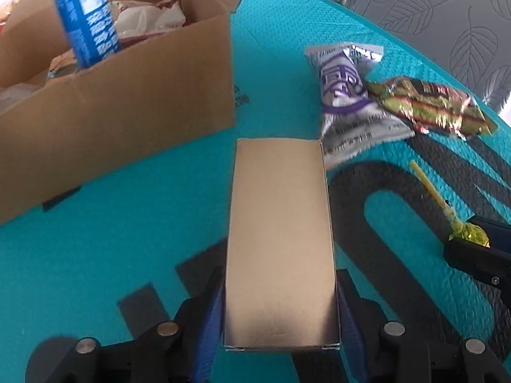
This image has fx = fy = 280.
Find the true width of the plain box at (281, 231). Roughly 4.3 cm.
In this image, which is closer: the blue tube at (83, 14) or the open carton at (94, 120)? The blue tube.
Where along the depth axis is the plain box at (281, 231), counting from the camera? Roughly 11.6 cm.
